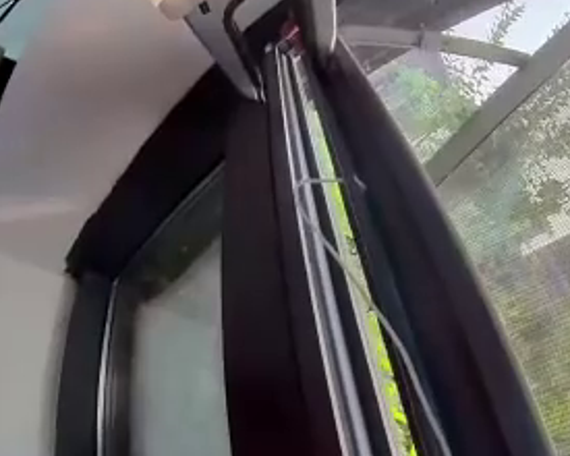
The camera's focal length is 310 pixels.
Question: So how far away from us is the point at (486, 79) in this picture (centimetres)? Reply in plain English.
Answer: Roughly 47.1 centimetres from the viewpoint.

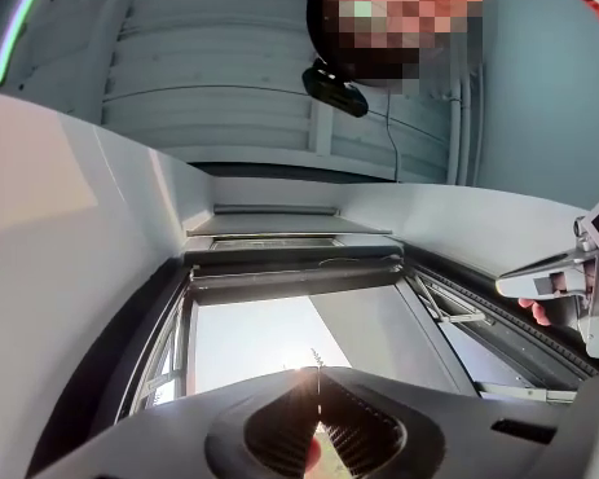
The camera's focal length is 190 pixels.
Question: So how far away from us is the point at (145, 202) in this picture (centimetres)? Reply in plain English.
Answer: Roughly 31.7 centimetres from the viewpoint.

